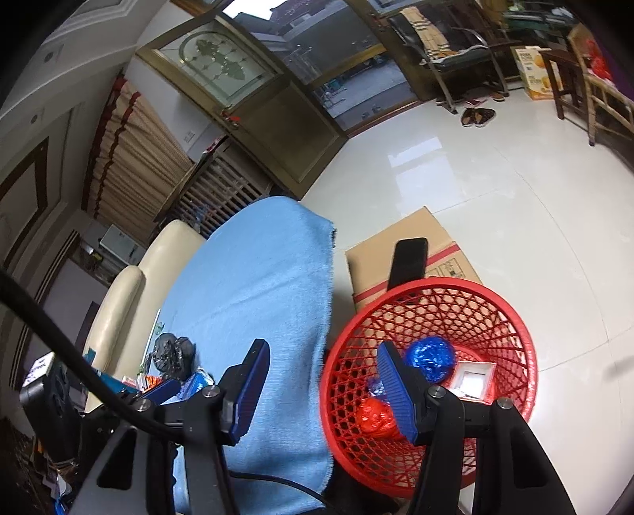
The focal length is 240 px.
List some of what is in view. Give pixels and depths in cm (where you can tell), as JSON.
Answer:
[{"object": "cardboard box", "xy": [392, 239], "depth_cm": 52.1}, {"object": "black crumpled bag", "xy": [174, 353], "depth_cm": 37.2}, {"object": "small white-and-red box", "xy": [474, 382], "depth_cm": 21.8}, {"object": "blue-white packet", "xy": [194, 384]}, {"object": "red wrapper", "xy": [373, 416], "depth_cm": 25.9}, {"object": "blue-clothed table", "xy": [262, 285], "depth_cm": 41.1}]

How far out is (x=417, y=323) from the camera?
0.316 meters

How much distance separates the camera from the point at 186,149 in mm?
2392

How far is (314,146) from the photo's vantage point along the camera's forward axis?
207.4cm

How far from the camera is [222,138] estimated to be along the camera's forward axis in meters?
1.876

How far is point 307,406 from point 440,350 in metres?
0.189

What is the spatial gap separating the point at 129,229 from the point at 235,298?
436.0cm

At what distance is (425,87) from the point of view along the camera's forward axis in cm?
164.7

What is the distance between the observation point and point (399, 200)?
1.291 m

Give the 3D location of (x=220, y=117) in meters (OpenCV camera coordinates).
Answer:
(-0.768, -1.240, 1.452)

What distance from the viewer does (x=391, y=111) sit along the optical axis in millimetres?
2037

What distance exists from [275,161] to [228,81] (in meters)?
0.873

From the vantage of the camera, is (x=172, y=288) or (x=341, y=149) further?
(x=341, y=149)

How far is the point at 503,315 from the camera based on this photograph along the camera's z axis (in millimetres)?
196

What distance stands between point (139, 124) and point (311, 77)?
214.3cm

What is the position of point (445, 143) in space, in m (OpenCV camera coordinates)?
(0.829, -0.897, 1.281)

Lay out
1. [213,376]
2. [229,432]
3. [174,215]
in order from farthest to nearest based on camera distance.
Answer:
[174,215] > [213,376] > [229,432]

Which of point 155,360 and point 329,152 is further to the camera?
point 329,152
